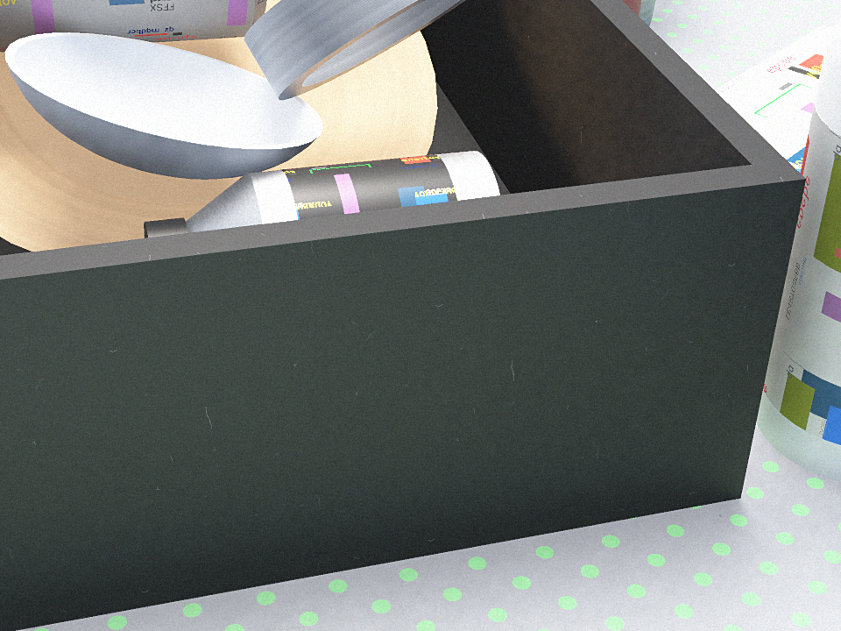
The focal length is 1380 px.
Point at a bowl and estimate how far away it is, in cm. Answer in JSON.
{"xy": [159, 104], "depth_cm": 52.4}
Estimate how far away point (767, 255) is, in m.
0.398
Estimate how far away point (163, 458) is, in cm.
38.0
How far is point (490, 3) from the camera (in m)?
0.604
